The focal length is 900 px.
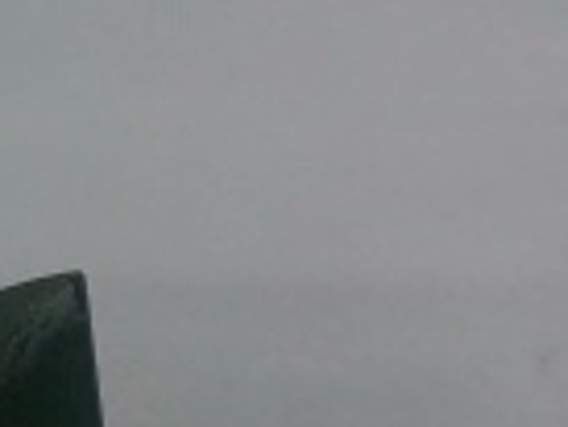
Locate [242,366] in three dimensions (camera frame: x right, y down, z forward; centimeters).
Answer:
(-0.7, 2.7, 15.9)

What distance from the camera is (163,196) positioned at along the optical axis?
0.616 ft

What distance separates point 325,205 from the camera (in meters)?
0.19

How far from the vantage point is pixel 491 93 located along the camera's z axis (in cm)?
21.5

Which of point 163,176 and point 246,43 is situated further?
point 246,43

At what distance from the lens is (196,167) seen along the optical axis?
0.636ft

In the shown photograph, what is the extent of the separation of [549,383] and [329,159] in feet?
0.23

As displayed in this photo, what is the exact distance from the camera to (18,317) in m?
0.09

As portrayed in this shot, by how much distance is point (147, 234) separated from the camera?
0.592ft

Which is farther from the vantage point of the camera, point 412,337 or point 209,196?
point 209,196

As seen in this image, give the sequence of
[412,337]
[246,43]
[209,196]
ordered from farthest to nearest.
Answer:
[246,43] → [209,196] → [412,337]

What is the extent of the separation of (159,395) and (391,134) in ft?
0.27

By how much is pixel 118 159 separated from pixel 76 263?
0.03 metres

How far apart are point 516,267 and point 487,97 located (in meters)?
0.05

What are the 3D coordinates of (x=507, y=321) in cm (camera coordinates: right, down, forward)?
(4.2, 2.0, 16.6)

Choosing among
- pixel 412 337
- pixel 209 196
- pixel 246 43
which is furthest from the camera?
pixel 246 43

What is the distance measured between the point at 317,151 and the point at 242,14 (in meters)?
0.05

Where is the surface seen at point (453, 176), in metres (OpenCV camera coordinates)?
(0.037, -0.008, 0.194)

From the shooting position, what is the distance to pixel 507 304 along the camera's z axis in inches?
6.66

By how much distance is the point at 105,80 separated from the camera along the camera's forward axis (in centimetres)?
21.3

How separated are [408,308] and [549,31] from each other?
104 millimetres

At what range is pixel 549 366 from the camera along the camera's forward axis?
0.16m
